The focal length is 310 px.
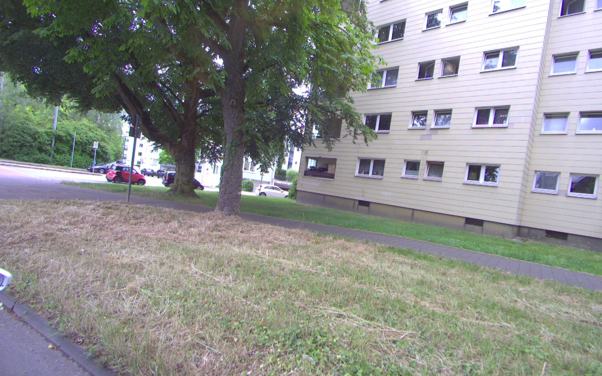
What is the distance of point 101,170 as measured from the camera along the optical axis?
3660 cm

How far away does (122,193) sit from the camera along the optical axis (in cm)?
1499

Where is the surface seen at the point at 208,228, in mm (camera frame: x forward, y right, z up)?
(6661, -2014, -675)

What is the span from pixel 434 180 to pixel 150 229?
14165mm

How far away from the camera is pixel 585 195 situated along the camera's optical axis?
13.4 meters

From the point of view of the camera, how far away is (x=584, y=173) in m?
13.4

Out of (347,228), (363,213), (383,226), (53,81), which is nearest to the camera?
(347,228)

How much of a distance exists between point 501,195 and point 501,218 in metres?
1.04

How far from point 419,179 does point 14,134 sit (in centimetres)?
4041

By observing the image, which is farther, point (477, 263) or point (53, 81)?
point (53, 81)

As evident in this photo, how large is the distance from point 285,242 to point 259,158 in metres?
12.3

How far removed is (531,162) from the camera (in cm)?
1463

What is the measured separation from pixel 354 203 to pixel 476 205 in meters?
6.81

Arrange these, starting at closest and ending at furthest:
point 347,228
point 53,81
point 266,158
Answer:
point 347,228
point 53,81
point 266,158

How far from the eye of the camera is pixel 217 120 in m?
15.9

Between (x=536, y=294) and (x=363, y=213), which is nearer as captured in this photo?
(x=536, y=294)

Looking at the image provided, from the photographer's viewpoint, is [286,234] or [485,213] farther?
[485,213]

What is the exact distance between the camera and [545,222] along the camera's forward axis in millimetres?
14146

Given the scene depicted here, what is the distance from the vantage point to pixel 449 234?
511 inches

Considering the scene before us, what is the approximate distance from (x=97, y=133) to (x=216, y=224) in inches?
1706

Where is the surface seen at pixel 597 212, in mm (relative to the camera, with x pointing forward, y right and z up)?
(13024, 12431, -648)

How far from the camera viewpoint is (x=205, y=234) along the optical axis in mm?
6201

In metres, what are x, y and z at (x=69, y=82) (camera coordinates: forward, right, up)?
(14.25, -10.71, 5.07)
